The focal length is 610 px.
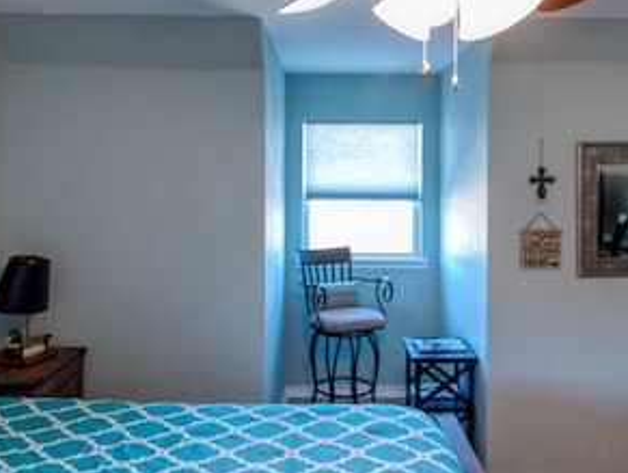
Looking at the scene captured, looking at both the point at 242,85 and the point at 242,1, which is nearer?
the point at 242,1

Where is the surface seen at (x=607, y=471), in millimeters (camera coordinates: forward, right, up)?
(3389, 1591, -1261)

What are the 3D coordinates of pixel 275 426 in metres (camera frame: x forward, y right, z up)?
(2.38, -0.14, -0.71)

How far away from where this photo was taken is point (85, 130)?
3333mm

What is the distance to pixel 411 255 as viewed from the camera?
4769 mm

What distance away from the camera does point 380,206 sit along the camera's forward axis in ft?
15.7

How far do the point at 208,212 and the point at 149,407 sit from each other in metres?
1.15

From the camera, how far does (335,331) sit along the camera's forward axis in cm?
396

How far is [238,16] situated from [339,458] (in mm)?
2118

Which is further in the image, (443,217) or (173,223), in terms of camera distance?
(443,217)

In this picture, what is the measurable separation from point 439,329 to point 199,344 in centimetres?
202

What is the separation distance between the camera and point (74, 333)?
11.2ft

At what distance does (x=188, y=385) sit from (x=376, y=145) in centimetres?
231

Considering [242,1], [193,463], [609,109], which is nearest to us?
[193,463]

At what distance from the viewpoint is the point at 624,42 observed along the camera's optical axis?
3.14 metres

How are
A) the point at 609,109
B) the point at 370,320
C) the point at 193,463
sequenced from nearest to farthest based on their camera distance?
the point at 193,463, the point at 609,109, the point at 370,320

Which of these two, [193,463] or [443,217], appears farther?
[443,217]

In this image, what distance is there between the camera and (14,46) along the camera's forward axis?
3211mm

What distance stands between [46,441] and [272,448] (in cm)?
80

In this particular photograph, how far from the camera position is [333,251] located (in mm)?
4479

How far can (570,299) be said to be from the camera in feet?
10.9

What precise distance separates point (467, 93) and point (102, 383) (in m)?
2.72

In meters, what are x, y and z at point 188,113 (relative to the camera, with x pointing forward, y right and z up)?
(3.32, -0.68, 0.68)
